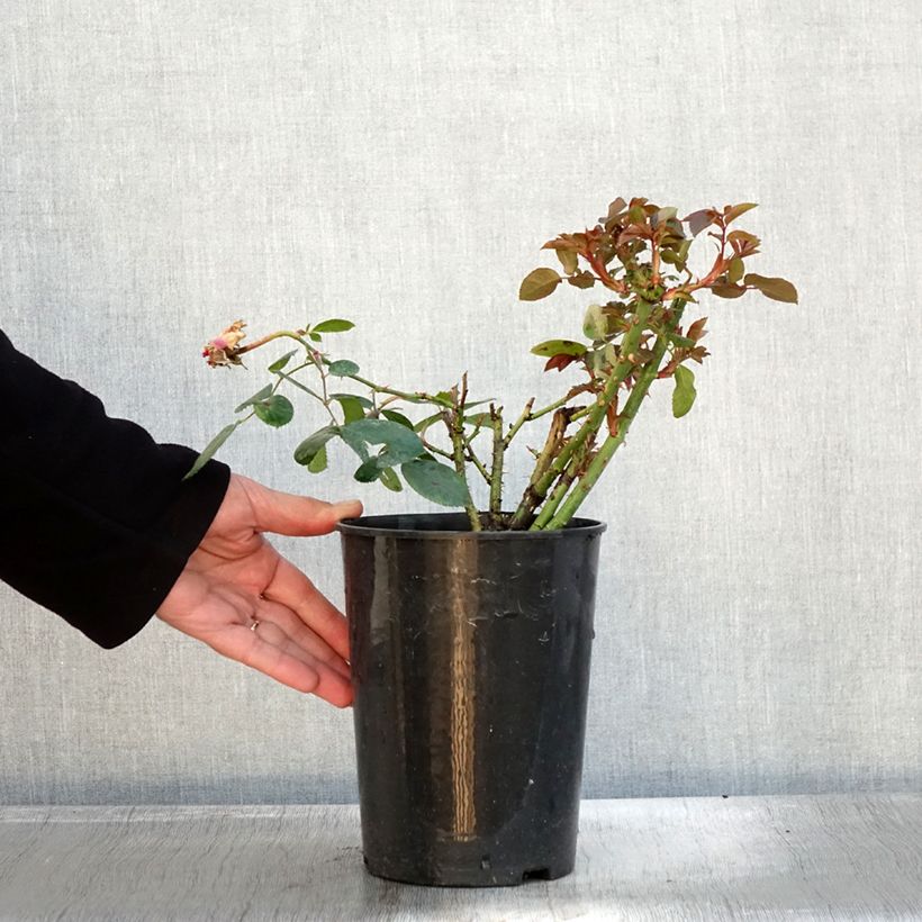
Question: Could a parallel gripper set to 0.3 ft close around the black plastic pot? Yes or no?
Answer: No.

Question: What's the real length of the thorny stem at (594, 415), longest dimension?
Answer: 0.6 ft.

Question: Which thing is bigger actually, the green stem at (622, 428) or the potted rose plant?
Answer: The potted rose plant.

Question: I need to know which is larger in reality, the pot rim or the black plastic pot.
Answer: The black plastic pot.

